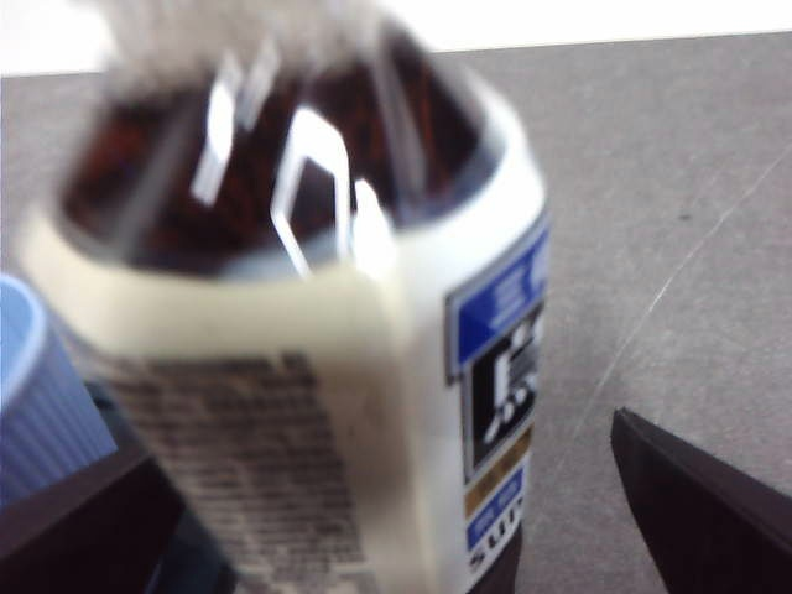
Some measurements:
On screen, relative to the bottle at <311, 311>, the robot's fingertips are lower.
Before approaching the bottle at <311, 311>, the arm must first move 0.012 m left and 0.048 m up.
